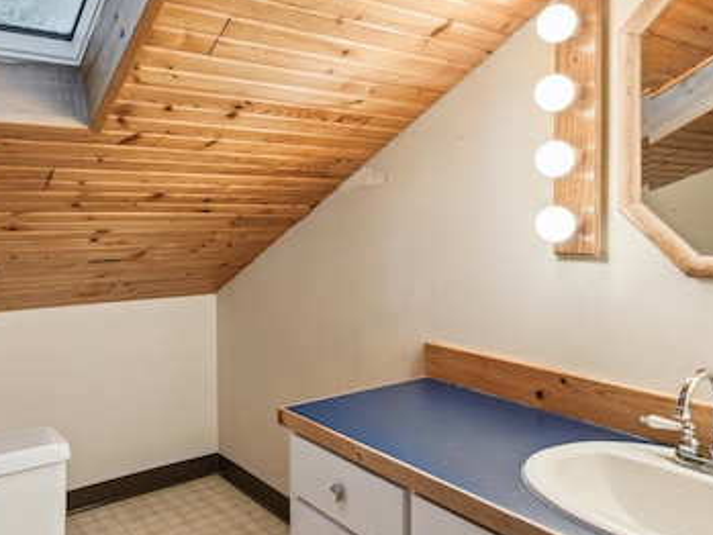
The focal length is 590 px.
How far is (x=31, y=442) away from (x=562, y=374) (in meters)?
1.39

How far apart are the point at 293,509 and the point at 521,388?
0.72m

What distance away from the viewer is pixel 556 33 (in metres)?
1.58

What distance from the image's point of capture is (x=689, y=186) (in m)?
1.48

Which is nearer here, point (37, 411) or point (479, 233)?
point (479, 233)

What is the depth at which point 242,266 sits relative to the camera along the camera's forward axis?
9.31 feet

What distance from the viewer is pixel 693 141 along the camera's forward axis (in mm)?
1489

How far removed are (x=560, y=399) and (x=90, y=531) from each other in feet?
6.74

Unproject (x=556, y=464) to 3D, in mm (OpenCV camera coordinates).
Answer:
(407, 411, 1332)

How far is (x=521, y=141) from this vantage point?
1.74 m

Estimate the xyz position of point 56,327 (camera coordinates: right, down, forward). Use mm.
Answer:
(-1384, 278, 2531)

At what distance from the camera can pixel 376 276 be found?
7.18ft

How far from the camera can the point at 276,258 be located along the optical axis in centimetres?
265

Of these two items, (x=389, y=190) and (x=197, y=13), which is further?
(x=389, y=190)

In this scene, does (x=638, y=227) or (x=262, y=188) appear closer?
(x=638, y=227)

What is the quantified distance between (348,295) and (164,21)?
1.31 metres

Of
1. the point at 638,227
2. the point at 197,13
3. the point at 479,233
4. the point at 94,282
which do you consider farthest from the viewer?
the point at 94,282

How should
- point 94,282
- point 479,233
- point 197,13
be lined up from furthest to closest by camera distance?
point 94,282 → point 479,233 → point 197,13

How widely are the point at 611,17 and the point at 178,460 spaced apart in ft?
8.84

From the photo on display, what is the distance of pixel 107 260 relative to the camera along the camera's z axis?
2.27 metres

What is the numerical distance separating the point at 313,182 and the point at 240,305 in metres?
0.96

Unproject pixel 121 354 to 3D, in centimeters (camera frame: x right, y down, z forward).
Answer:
(-116, 43, 275)

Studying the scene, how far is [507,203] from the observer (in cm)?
179
